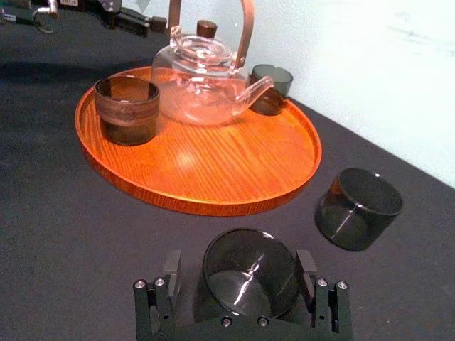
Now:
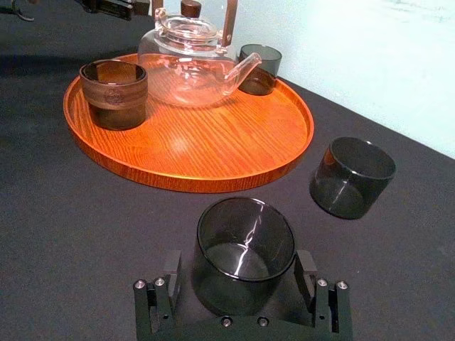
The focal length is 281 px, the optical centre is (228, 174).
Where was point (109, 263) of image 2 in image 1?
[112, 285]
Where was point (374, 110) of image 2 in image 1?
[381, 136]
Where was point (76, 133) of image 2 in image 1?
[85, 147]
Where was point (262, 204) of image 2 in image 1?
[269, 237]
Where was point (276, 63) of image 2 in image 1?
[287, 85]
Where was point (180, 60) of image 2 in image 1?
[192, 79]
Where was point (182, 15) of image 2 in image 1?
[197, 34]
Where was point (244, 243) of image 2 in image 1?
[248, 271]
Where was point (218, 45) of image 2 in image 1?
[231, 66]
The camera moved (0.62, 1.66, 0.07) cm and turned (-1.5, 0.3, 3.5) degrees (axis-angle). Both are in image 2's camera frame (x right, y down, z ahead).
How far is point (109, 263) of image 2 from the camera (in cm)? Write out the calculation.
Same point in image 1: (112, 285)
Lens distortion: small
With the camera's turn undone = (112, 285) rotated by (1.5, -0.3, -3.5) degrees = (118, 284)
Disparity in y = 284 − 263 = 21 px
Pixels from centre = 284 − 174 = 110 px
Depth = (focal length × move down − pixels from centre × move ahead) ÷ disparity = (281 × 1.66 − 110 × 0.07) ÷ 21 = (466.46 − 7.7) ÷ 21 = 458.76 ÷ 21 = 21.8 cm
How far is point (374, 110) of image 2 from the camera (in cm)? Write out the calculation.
Same point in image 1: (381, 136)
Lens distortion: small
With the camera's turn undone = (381, 136) rotated by (1.5, -0.3, -3.5) degrees = (377, 119)
Disparity in y = 119 − 110 = 9 px, too small to triangulate
Estimated depth ≈ 46.6 cm
